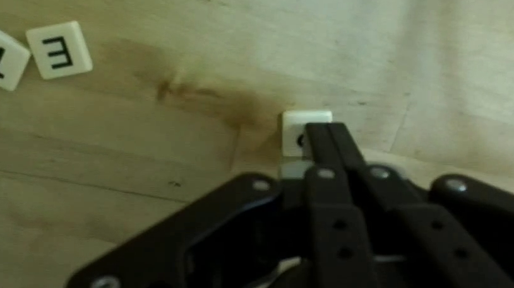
Which side of the frame should the arm head for if it wants to avoid the pale block at (57, 43): left or right?
Options: right | left
right
I want a half-size crop that includes the pale block at (57, 43). Which half do I discard, right or left?
Options: right | left
right
